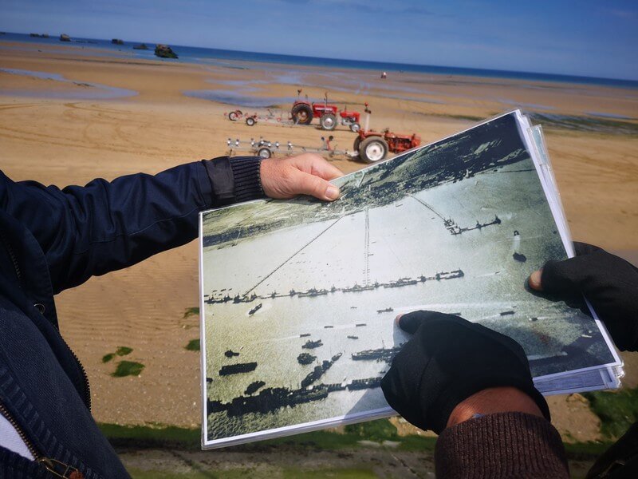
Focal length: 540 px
wondering how long the laminated photo page at pixel <382, 270> is
Use m.
=> 0.399 m.
Would a ruler show the black fingerless glove at pixel <451, 367> as wider than 0.2 m?
=> No.
How wide should I open the fingers to get around the jacket cuff at pixel <234, 179>? Use m.
=> 0.066 m.
